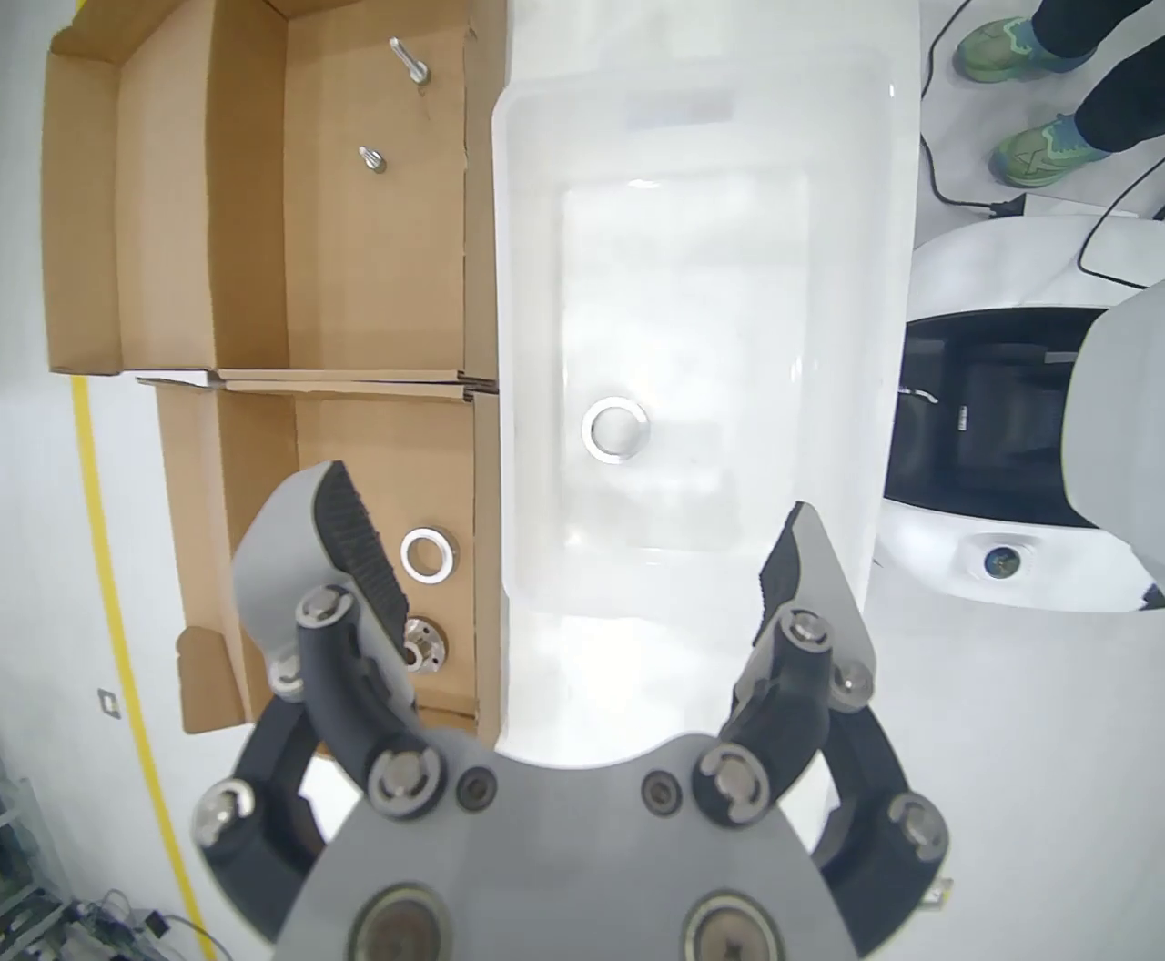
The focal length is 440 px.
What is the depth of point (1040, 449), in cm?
61.1
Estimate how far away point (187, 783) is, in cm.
163.7
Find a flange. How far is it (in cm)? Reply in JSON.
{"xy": [423, 650], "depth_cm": 38.8}
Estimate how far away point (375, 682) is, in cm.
7.4
